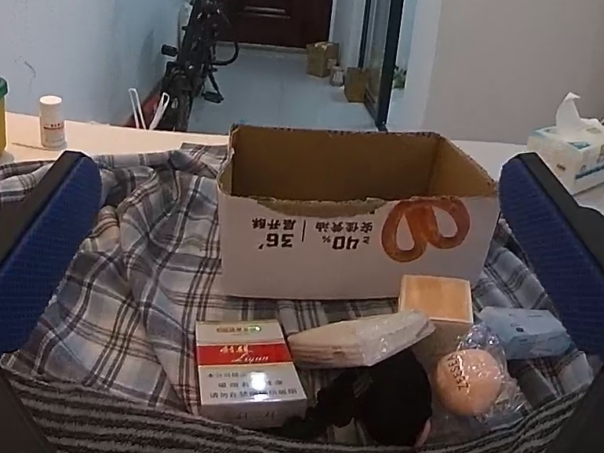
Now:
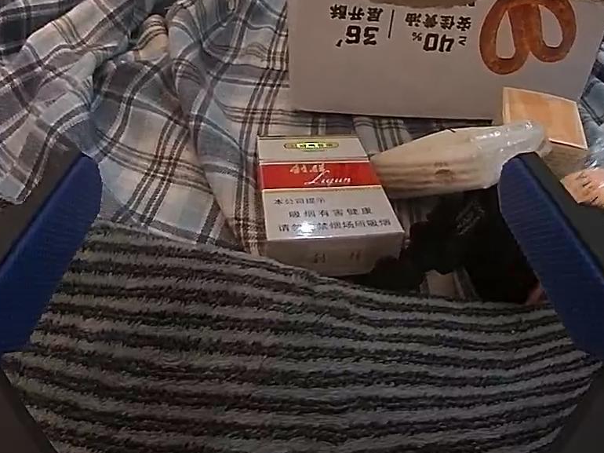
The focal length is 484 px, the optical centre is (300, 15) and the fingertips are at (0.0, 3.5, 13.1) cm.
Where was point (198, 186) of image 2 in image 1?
[149, 358]
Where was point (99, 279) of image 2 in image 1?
[78, 428]
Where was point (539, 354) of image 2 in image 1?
out of view
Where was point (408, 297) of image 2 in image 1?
[311, 444]
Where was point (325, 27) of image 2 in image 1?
[248, 235]
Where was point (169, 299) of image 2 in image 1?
[131, 443]
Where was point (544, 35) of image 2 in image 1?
[440, 229]
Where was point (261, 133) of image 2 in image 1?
[199, 317]
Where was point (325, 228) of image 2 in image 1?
[245, 395]
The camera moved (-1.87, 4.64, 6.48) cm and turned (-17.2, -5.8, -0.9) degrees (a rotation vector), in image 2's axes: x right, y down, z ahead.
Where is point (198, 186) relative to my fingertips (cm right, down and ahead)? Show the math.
Match in image 1: (149, 358)
Lens distortion: too large to triangulate
Estimated depth ~ 23.6 cm
Right of the camera ~ -5.3 cm
Down from the camera ~ 8.9 cm
Offset = (right, down, depth) - fingertips = (-5.3, 8.9, 23.6) - (0.0, 3.5, 13.1) = (-5.3, 5.4, 10.5) cm
Would the fingertips close on that exact spot? no
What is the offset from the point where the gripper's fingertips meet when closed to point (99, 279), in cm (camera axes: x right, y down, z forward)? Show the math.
Match in image 1: (78, 428)
Lens distortion: too large to triangulate
Estimated depth ~ 13.7 cm
Right of the camera ~ -6.9 cm
Down from the camera ~ 9.1 cm
Offset = (right, down, depth) - fingertips = (-6.9, 9.1, 13.7) - (0.0, 3.5, 13.1) = (-6.9, 5.6, 0.6) cm
Would the fingertips close on that exact spot? no
